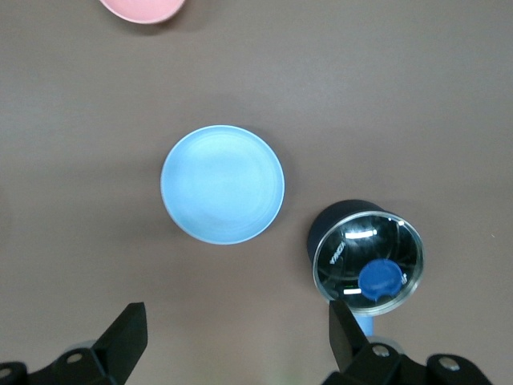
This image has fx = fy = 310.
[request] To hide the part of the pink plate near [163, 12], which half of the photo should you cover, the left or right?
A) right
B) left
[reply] B) left
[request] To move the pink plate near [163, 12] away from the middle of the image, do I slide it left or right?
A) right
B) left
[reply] B) left
